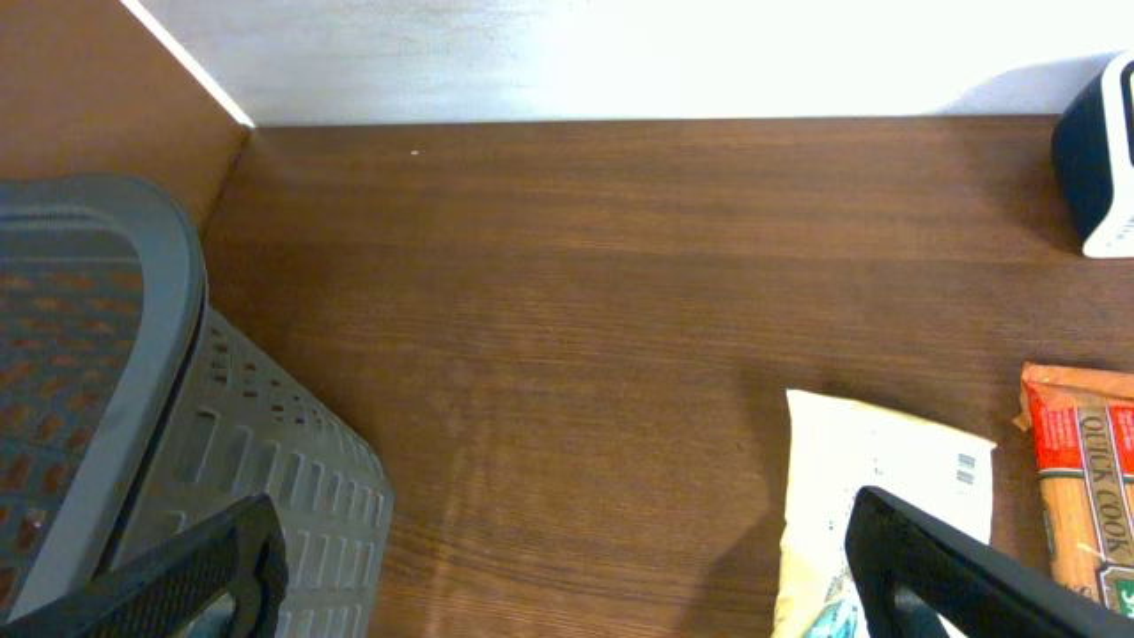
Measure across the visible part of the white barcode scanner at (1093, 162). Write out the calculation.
Actual size ≈ 12.9 cm
Edge pixels: (1093, 82), (1093, 256)
Apparent size = 256 - 82 = 174 px
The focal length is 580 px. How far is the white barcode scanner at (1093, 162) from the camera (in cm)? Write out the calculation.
Distance = focal length · actual size / apparent size = 580 · 12.9 / 174 = 43.0 cm
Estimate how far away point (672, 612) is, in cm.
37.4
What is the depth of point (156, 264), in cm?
19.7
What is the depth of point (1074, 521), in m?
0.333
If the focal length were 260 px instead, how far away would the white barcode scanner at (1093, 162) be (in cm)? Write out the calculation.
Distance = focal length · actual size / apparent size = 260 · 12.9 / 174 = 19.3 cm
